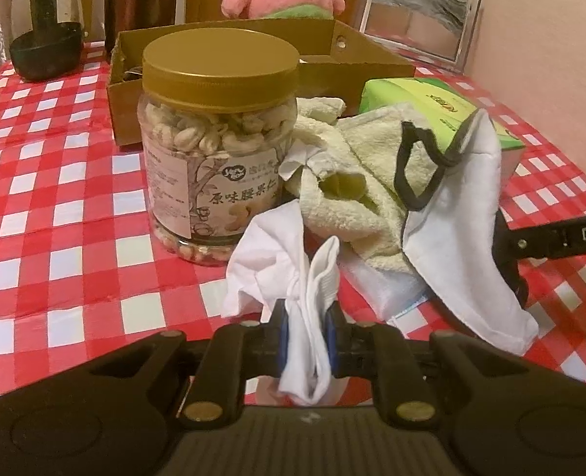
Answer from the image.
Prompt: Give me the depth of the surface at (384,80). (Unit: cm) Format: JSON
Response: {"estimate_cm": 30.0}

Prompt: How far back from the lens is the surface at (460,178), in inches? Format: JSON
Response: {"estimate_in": 8.0}

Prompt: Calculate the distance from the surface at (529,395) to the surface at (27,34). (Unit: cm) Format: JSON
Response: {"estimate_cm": 59.9}

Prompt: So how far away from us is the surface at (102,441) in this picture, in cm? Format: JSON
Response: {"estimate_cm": 4.9}

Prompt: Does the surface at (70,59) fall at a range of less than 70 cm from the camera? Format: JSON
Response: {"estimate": true}

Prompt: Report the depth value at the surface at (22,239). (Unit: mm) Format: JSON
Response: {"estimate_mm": 228}

